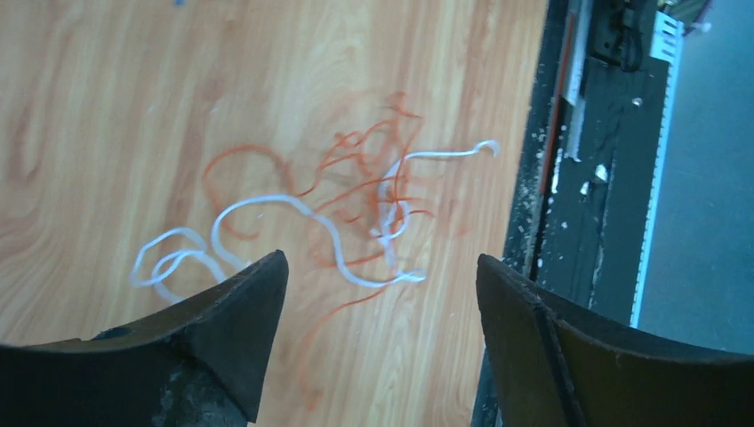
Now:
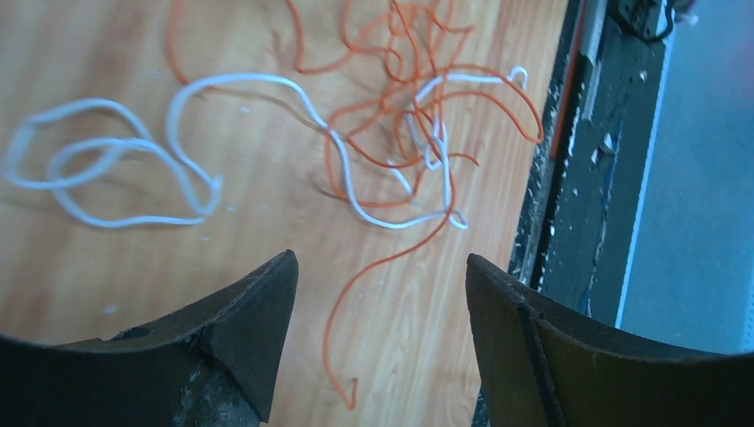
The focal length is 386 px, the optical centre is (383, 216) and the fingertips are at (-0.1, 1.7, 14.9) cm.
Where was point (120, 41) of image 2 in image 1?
[182, 191]
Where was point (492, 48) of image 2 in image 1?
[458, 121]
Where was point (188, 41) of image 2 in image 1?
[220, 182]
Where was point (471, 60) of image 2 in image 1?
[438, 136]
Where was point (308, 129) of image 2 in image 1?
[303, 220]
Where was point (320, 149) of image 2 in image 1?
[313, 233]
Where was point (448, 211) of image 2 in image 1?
[428, 260]
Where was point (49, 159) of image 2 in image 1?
[152, 268]
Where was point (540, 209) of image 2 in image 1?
[533, 242]
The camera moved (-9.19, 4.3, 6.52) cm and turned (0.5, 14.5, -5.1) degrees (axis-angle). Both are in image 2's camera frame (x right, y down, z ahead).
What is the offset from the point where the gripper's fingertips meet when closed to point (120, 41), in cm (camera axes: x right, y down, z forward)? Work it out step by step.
In image 1: (182, 191)
Lens distortion: small
Without the rotation = (182, 191) rotated by (-0.5, -14.5, 5.1) degrees = (40, 164)
Shift in y = 164 - 41 = 123 px
Pixels from centre = 164 - 216 = -52 px
Depth = (focal length * move down - pixels from centre * move ahead) / shift = (386 * 4.3 - (-52) * 6.52) / 123 = (1659.8 - (-339.04)) / 123 = 1998.84 / 123 = 16.3 cm
Right of the camera ~ -11.3 cm
Down from the camera ~ -7.5 cm
From the fingertips = (right, down, depth) - fingertips = (-11.3, -7.5, 16.3) - (-0.1, 1.7, 14.9) = (-11.2, -9.2, 1.4) cm
Between the fingers? no
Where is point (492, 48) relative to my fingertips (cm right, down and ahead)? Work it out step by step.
In image 1: (458, 121)
Lens distortion: small
Without the rotation = (458, 121) rotated by (-0.5, -14.5, 5.1) degrees = (367, 129)
Shift in x = 367 - 492 = -125 px
Pixels from centre = 367 - 383 = -16 px
Depth = (focal length * move right - pixels from centre * move ahead) / shift = (386 * (-9.19) - (-16) * 6.52) / (-125) = (-3547.34 - (-104.32)) / (-125) = -3443.02 / (-125) = 27.5 cm
Right of the camera ~ 7.8 cm
Down from the camera ~ -12.2 cm
From the fingertips = (right, down, depth) - fingertips = (7.8, -12.2, 27.5) - (-0.1, 1.7, 14.9) = (7.9, -13.9, 12.6) cm
Between the fingers? no
